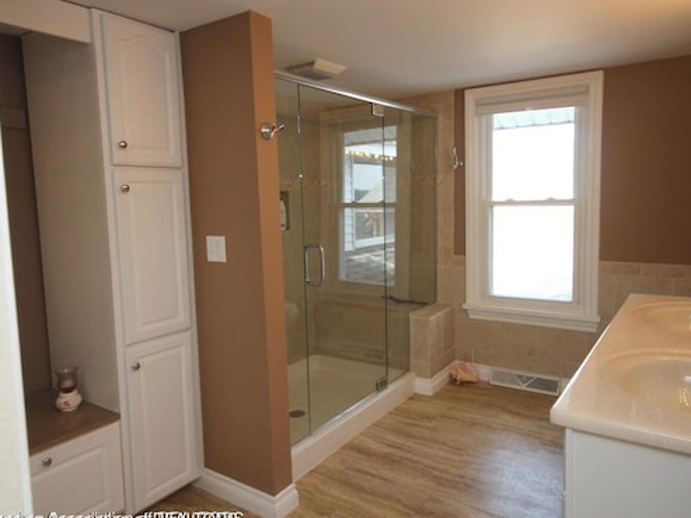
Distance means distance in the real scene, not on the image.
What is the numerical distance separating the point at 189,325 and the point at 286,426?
0.68 m

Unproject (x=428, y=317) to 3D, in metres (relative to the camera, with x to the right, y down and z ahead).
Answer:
(0.62, 0.43, 3.80)

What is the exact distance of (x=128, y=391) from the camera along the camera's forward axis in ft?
7.35

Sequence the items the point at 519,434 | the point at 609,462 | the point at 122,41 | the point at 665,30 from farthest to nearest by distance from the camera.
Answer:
the point at 519,434 > the point at 665,30 > the point at 122,41 > the point at 609,462

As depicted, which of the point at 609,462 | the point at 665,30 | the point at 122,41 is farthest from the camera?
the point at 665,30

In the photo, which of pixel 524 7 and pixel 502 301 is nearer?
pixel 524 7

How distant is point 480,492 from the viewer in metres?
2.57

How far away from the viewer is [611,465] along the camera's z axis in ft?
4.47

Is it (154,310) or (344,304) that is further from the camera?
(344,304)

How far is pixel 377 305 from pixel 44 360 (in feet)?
7.30

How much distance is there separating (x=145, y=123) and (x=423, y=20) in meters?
1.36

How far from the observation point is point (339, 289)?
379 cm

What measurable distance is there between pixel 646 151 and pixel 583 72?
659 mm

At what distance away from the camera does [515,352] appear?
3862 millimetres

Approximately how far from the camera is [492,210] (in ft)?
12.7

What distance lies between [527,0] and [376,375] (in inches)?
98.7

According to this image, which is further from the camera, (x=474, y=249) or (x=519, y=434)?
(x=474, y=249)

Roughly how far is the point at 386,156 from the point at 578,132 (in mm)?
1317

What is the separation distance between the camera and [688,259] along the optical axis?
3.19 metres

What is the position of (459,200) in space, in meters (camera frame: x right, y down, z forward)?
(0.88, -0.46, 3.95)

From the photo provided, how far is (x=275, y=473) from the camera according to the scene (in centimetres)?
235

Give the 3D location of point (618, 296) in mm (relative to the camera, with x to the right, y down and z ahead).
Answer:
(1823, 246, 3433)

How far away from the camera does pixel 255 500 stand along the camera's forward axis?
2.40m
